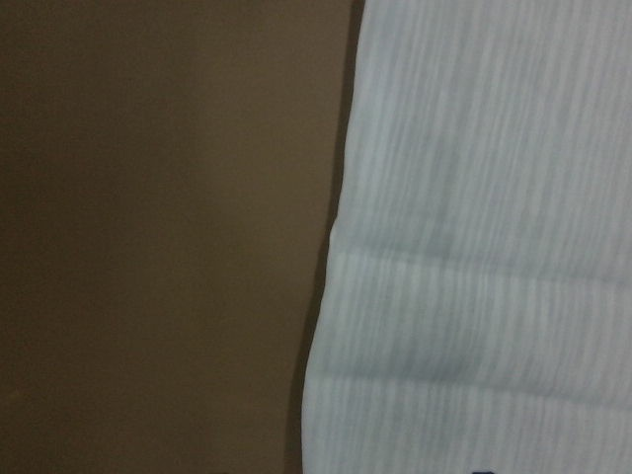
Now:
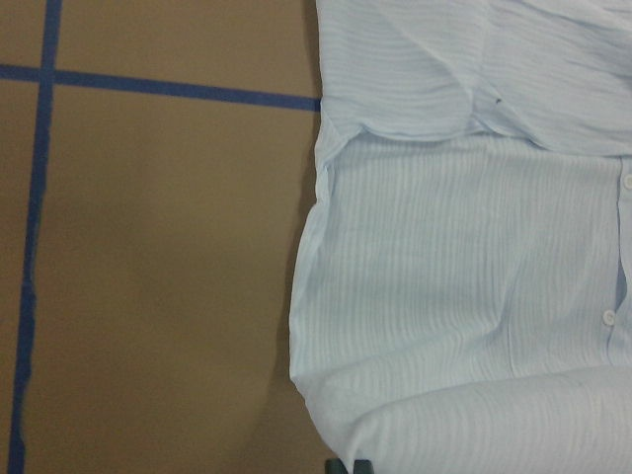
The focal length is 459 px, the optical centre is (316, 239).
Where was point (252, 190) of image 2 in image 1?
out of view
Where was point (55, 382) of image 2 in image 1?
out of view
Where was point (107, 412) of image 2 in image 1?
out of view
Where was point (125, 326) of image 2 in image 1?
out of view
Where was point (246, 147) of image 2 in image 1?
out of view
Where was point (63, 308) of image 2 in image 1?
out of view
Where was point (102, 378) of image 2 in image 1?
out of view
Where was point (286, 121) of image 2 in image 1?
out of view
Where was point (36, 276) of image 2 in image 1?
out of view
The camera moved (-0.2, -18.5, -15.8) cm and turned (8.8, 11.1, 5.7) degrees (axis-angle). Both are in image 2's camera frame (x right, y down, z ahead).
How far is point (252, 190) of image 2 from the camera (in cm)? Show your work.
In image 1: out of view, so can't triangulate
Estimated depth ≈ 33.7 cm
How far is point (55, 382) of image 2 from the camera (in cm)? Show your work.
In image 1: out of view, so can't triangulate
Estimated depth ≈ 30.2 cm
